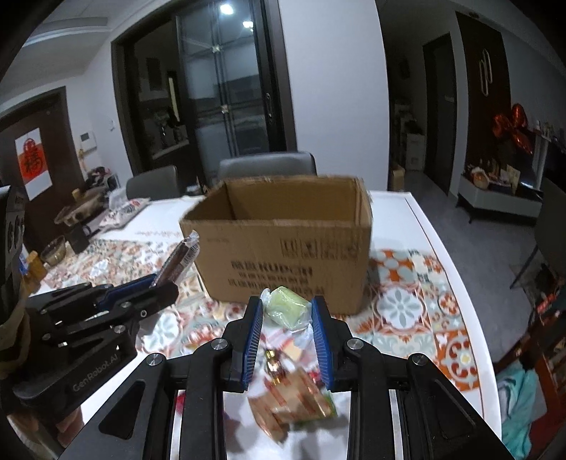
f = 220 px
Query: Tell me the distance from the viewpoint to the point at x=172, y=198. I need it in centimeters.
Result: 91.1 cm.
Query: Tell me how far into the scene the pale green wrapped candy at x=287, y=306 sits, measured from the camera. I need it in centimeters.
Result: 11.9 cm.
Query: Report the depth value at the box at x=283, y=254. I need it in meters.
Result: 0.242 m.
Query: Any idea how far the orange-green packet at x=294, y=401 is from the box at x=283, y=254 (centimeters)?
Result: 15.6 cm.
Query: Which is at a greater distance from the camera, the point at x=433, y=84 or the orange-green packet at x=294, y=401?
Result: The point at x=433, y=84.
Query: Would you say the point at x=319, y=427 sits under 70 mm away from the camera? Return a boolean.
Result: False
